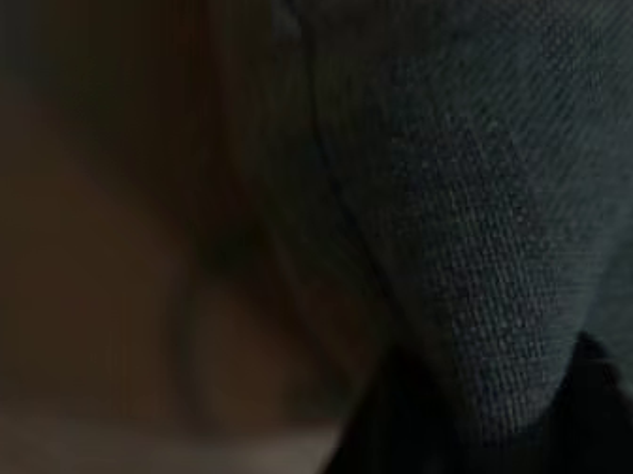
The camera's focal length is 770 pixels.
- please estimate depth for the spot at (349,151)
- 85 millimeters
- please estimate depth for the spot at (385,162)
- 80 millimeters
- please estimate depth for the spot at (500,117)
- 78 millimeters
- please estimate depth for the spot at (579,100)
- 85 millimeters
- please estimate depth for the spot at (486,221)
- 75 millimeters
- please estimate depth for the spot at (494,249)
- 74 millimeters
